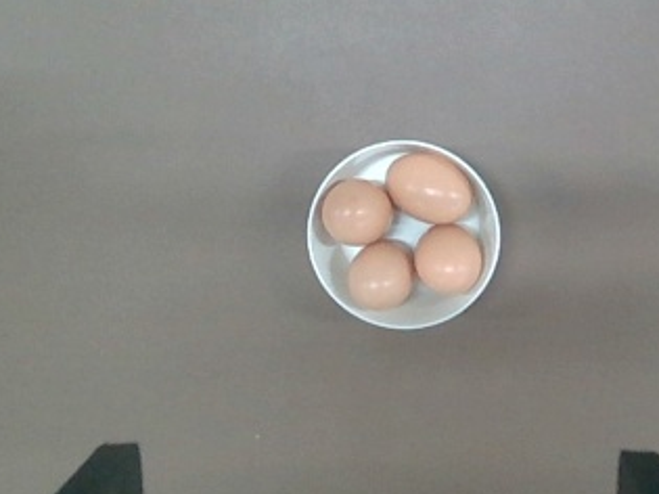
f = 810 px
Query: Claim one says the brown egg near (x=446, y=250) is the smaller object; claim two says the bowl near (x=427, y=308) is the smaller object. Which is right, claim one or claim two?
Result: claim one
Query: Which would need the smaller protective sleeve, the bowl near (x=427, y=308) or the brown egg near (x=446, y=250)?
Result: the brown egg
